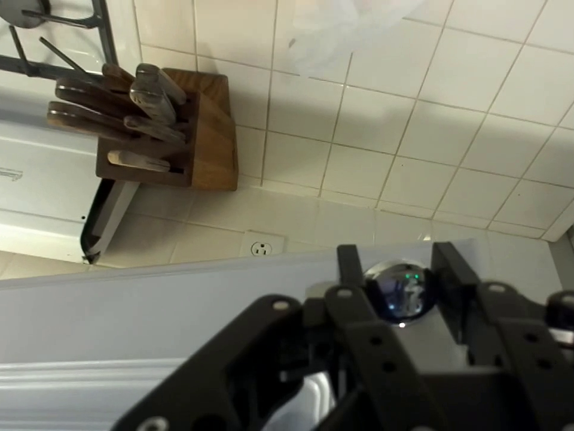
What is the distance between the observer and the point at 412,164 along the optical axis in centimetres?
76.5

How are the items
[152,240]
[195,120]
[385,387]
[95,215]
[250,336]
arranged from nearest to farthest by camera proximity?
[385,387] → [250,336] → [195,120] → [95,215] → [152,240]

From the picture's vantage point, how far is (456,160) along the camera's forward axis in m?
0.745

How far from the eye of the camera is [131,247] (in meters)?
0.735

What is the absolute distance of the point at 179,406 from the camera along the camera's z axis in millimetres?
86

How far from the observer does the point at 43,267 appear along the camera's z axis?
2.264 ft

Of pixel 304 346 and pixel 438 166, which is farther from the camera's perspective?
pixel 438 166

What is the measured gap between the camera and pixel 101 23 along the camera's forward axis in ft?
2.152

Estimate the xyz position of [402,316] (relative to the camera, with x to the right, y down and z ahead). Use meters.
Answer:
(0.043, 0.038, 0.160)

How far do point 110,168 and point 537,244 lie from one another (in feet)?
2.588

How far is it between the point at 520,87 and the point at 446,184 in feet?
0.699

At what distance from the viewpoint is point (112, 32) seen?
668mm

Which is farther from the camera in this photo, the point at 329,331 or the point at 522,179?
the point at 522,179

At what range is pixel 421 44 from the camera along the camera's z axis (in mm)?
601

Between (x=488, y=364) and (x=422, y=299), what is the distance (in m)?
0.056

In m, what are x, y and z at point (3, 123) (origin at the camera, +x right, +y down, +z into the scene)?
(-0.418, -0.137, 0.682)

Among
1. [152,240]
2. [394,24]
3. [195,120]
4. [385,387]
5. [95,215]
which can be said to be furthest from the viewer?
[152,240]

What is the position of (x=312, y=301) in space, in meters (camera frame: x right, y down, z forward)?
(0.008, 0.026, 0.129)

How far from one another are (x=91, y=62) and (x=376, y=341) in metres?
0.750

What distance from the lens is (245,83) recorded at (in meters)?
0.691

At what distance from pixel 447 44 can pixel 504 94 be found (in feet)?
0.414

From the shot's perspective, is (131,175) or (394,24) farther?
(394,24)

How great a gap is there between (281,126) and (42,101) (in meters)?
0.412
